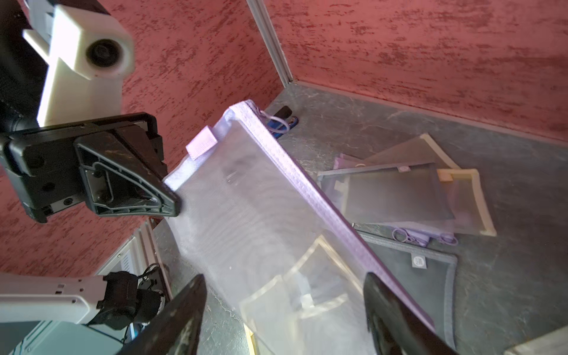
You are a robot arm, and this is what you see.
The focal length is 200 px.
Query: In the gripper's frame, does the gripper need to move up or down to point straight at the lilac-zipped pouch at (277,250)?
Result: down
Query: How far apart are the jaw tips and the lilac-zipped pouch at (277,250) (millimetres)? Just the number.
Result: 48
